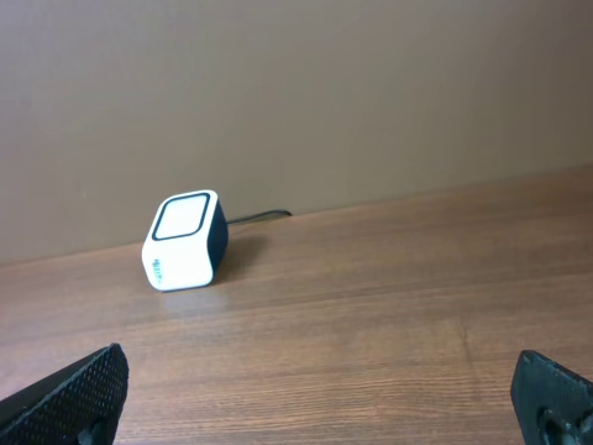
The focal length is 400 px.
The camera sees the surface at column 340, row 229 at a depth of 57.1cm.
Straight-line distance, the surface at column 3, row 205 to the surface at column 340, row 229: 58.0cm.
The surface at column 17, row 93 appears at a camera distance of 61.0cm.
